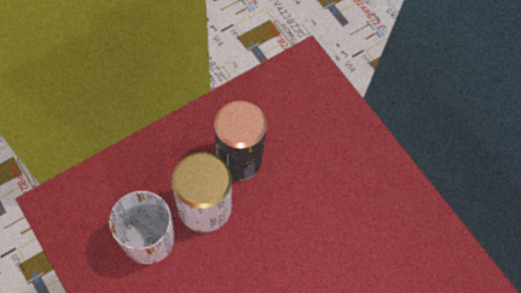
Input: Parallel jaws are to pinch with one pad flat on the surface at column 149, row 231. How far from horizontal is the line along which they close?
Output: 90°
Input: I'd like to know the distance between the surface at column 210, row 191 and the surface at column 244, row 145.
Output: 7.2 centimetres
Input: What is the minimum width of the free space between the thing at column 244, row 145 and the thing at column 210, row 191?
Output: 1.6 centimetres
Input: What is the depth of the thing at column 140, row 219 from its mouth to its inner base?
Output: 8.6 centimetres
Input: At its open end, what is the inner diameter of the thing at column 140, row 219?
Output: 7.2 centimetres
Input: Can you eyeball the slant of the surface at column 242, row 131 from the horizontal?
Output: 0°
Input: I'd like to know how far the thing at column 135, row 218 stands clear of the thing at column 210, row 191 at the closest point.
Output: 1.4 centimetres
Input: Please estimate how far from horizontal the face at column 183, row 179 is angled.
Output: 0°
